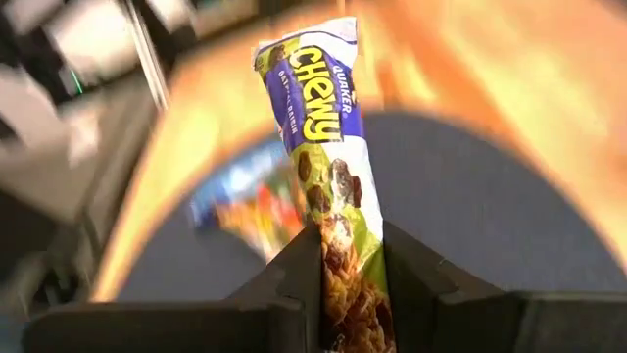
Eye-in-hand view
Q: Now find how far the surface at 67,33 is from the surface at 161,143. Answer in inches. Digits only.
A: 16.7
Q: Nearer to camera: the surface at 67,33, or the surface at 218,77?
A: surface at 218,77
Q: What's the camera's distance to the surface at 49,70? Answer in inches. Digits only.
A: 22.8
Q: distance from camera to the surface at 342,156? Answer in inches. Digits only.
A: 3.6
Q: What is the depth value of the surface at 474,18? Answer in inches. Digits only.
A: 14.0
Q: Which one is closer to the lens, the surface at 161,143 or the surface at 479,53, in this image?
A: surface at 479,53
